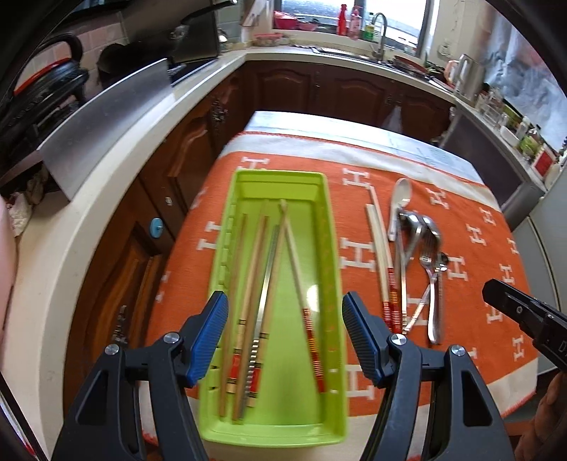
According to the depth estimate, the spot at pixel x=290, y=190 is 11.5 in from the camera.
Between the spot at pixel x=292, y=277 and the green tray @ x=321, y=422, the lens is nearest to the green tray @ x=321, y=422.
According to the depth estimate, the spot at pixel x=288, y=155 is 14.5 in from the camera.
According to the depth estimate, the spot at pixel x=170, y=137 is 13.8 in from the camera.
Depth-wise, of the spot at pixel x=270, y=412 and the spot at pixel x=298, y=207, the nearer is the spot at pixel x=270, y=412.
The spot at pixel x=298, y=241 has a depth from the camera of 10.6 in.
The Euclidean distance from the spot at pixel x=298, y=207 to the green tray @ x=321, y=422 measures 10.4 in.
